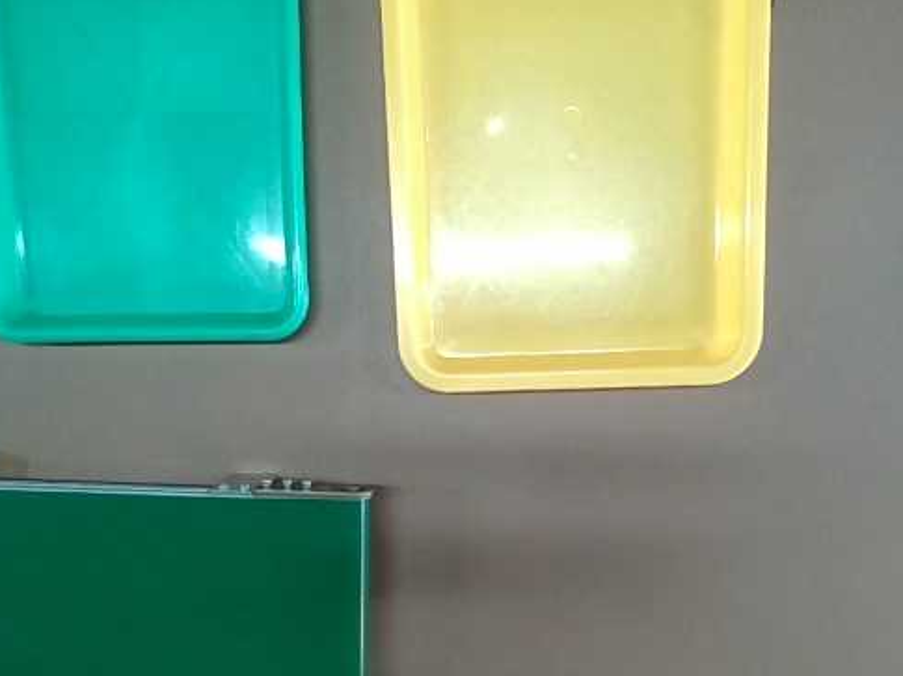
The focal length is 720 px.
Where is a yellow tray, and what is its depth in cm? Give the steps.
Position in the image: (578, 133)
Endpoints: (391, 191), (764, 191)
Size in pixels = 764 − 391 = 373 px
True size ≈ 26.5 cm
Depth = focal length × true size ÷ size in pixels = 720 × 26.5 ÷ 373 = 51.2 cm
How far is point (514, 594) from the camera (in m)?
0.581
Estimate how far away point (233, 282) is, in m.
0.550
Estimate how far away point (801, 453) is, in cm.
55.6
